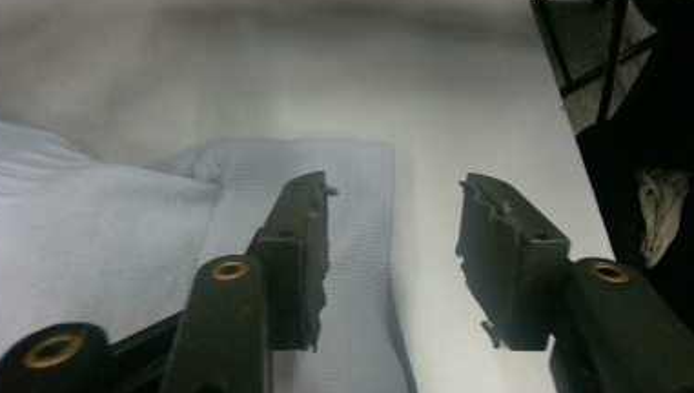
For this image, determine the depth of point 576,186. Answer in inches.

Around 6.4 inches.

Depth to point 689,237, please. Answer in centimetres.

Around 19.5 centimetres.

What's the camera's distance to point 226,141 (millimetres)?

Around 160 millimetres.

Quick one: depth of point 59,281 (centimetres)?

Around 13.8 centimetres.

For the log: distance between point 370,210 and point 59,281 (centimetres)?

Around 11.2 centimetres.

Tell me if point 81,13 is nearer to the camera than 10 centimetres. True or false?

False.

